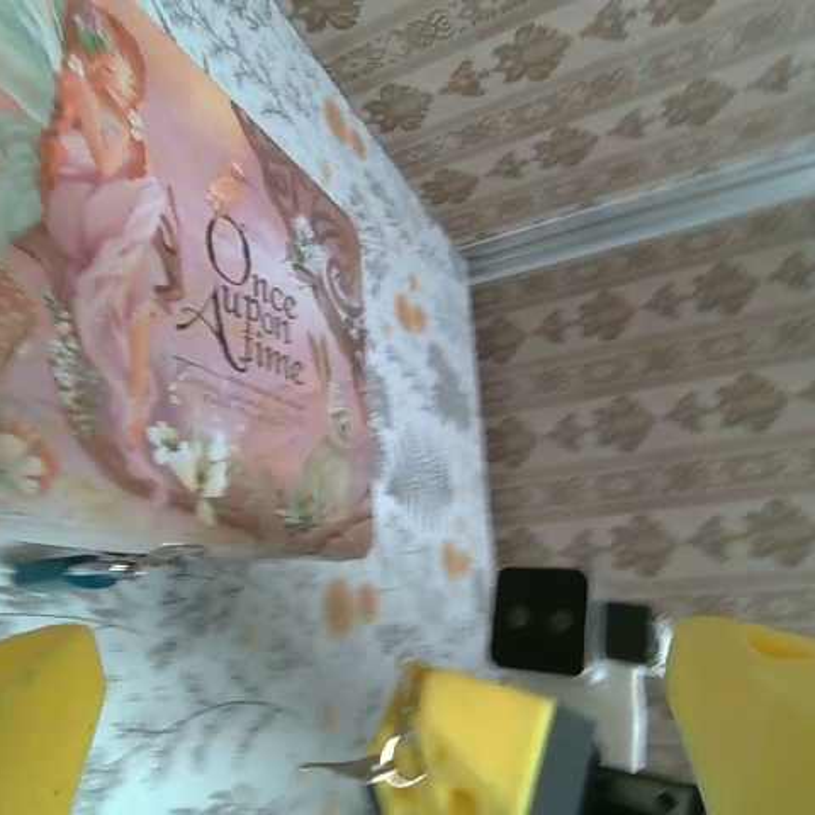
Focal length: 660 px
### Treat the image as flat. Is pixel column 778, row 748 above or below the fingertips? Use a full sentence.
In the image, pixel column 778, row 748 is below the fingertips.

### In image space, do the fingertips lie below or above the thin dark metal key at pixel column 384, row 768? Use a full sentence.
The fingertips appear above the thin dark metal key at pixel column 384, row 768 in the image.

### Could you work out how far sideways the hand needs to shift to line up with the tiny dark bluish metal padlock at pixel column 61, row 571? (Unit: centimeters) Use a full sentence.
I need to move sideways to line up with the tiny dark bluish metal padlock at pixel column 61, row 571, and the move is 10.3 centimeters to the left.

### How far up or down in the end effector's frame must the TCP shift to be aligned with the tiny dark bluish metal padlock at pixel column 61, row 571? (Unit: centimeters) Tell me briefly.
You'd move 6.9 centimeters down.

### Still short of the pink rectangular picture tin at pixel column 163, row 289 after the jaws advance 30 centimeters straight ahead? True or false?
false

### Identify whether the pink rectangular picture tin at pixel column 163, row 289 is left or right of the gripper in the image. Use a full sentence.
The lateral correction needed for the pink rectangular picture tin at pixel column 163, row 289 is to the left.

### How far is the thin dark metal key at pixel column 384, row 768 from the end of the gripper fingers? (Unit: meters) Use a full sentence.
The gap between the jaw tips and the thin dark metal key at pixel column 384, row 768 is about 0.103 meters.

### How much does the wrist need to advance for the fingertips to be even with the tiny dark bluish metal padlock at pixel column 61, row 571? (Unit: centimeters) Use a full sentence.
The approach depth from the fingertips to the tiny dark bluish metal padlock at pixel column 61, row 571 is about 9.9 centimeters.

